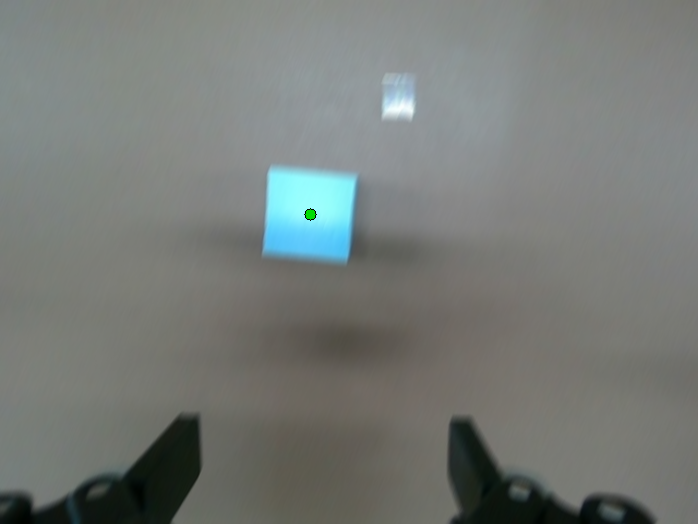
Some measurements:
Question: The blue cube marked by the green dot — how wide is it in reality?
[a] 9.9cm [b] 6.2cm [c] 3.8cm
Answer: b

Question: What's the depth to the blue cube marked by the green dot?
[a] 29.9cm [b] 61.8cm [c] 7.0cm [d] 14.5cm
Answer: a

